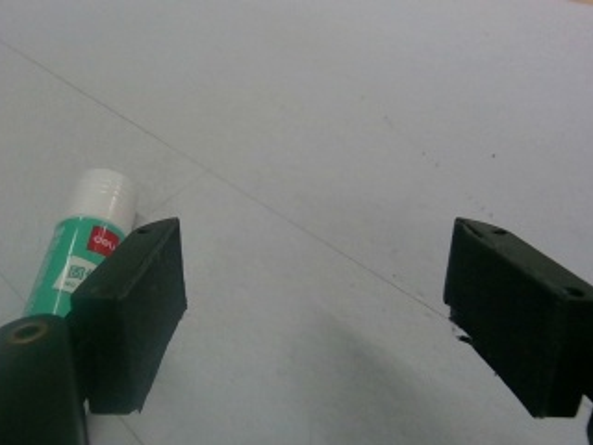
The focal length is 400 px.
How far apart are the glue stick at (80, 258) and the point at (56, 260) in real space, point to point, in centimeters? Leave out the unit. 0.7
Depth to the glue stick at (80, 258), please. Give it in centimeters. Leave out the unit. 12.5
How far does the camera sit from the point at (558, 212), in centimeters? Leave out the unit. 17.7
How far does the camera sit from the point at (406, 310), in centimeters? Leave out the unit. 14.5
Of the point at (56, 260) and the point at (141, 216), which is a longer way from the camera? point at (141, 216)
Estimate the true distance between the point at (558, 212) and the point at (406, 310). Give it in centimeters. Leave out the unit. 8.7
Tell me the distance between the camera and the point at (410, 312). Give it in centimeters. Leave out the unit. 14.5
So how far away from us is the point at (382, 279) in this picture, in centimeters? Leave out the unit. 15.3
